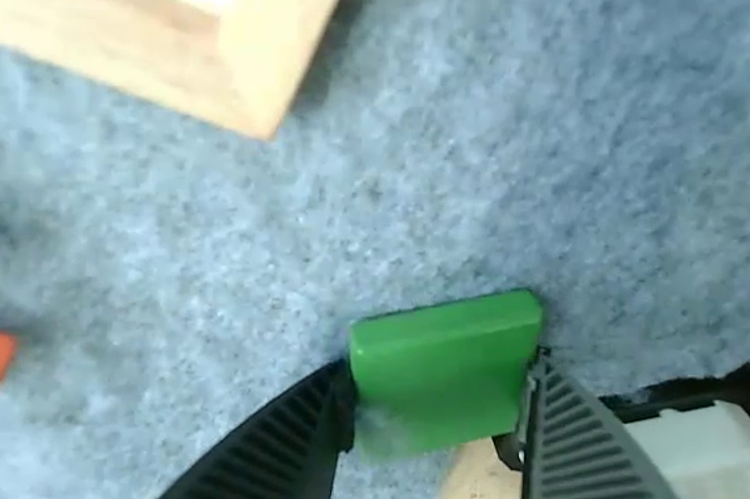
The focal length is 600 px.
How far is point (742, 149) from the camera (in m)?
0.10
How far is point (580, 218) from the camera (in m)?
0.10
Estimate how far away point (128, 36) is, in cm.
6.5
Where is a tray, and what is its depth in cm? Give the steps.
Location: (233, 38)
Endpoints: (13, 48), (316, 48)
Apparent size = 316 - 13 = 303 px
Actual size ≈ 3.2 cm
Distance = focal length · actual size / apparent size = 600 · 3.2 / 303 = 6.3 cm
